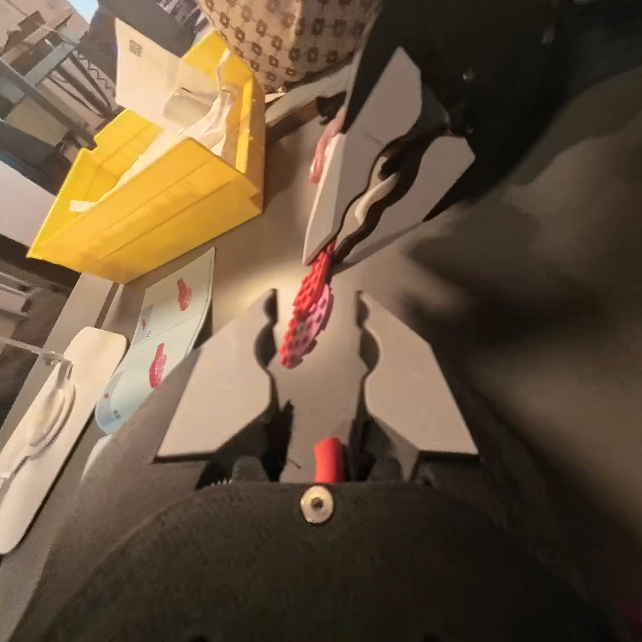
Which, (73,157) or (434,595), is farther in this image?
(73,157)

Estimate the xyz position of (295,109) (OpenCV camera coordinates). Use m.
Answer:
(-0.035, -0.285, 0.363)

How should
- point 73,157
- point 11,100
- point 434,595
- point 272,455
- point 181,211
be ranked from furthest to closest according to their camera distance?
1. point 73,157
2. point 11,100
3. point 181,211
4. point 272,455
5. point 434,595

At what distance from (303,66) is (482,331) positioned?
0.420 meters

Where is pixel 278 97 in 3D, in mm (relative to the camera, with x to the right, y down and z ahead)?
(-66, -341, 412)

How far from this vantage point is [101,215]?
0.282 meters

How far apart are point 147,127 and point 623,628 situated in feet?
1.956

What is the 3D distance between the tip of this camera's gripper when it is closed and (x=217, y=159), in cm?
18.0

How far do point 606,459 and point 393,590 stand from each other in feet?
0.406

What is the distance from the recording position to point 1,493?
0.303m

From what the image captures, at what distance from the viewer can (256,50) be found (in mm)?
364

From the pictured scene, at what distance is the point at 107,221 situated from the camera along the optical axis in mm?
291

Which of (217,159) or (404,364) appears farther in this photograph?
(217,159)

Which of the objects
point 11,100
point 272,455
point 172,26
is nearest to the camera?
point 272,455

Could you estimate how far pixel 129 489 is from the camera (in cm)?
5.6

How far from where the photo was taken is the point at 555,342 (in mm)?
131

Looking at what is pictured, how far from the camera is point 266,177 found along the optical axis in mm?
343

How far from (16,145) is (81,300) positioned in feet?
7.548

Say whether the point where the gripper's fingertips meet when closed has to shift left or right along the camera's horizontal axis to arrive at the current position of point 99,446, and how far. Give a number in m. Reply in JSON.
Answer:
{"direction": "left", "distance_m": 0.203}

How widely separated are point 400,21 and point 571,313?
0.153 metres

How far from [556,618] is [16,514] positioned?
0.440 meters

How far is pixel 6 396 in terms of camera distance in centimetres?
228.3

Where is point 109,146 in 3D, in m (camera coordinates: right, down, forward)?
(-0.321, -0.264, 0.408)

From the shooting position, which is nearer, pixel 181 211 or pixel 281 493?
pixel 281 493

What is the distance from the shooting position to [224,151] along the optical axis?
27.7 centimetres

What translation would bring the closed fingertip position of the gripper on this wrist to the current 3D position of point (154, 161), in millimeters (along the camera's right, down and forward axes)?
(-146, -124, 83)

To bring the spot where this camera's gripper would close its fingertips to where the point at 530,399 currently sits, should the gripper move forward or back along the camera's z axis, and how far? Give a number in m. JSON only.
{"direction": "back", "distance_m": 0.025}
